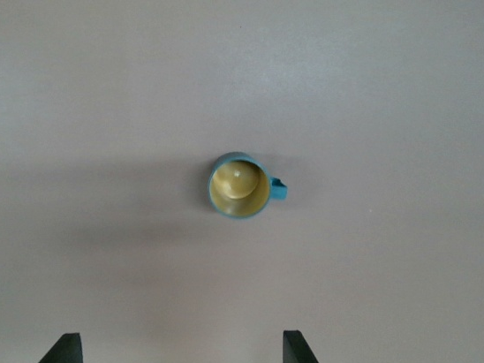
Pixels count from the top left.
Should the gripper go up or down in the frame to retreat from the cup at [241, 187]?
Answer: down
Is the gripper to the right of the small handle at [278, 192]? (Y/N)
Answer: N.
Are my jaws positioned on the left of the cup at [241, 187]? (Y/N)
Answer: Y.
